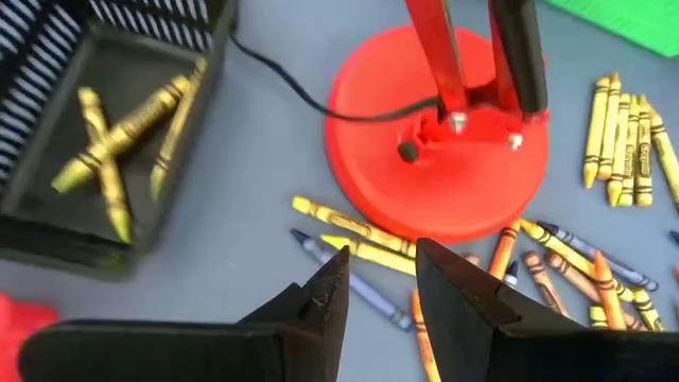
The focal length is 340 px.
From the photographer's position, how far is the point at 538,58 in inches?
4.38

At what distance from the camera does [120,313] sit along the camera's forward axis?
0.188 meters

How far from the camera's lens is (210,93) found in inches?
8.35

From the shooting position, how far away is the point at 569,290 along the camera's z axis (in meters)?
0.230

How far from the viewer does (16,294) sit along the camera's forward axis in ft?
0.599

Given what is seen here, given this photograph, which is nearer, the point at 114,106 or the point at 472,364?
the point at 472,364

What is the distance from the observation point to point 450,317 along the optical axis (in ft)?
0.253

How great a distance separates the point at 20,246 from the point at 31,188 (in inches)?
2.34

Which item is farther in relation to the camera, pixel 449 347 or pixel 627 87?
pixel 627 87

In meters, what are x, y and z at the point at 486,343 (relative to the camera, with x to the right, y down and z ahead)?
(0.026, 0.027, 0.061)

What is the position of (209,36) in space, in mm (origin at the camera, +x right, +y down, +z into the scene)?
(-81, -96, 207)

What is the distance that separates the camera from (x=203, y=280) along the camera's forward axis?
0.198 metres

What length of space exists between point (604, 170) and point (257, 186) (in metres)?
0.245

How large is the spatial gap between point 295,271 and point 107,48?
0.183 meters

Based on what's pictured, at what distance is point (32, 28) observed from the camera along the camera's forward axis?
18.4 cm

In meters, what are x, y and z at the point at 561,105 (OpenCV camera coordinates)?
(0.168, -0.068, 0.261)

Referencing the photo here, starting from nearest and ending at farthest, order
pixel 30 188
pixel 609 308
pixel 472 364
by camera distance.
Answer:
pixel 472 364
pixel 30 188
pixel 609 308

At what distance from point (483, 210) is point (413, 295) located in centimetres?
6.7

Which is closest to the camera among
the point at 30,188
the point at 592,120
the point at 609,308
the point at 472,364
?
the point at 472,364

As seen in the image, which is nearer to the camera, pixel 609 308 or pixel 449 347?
pixel 449 347

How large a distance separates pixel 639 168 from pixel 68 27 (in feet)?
1.302

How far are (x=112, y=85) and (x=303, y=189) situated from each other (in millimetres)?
135

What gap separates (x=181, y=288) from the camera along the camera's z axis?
0.195m
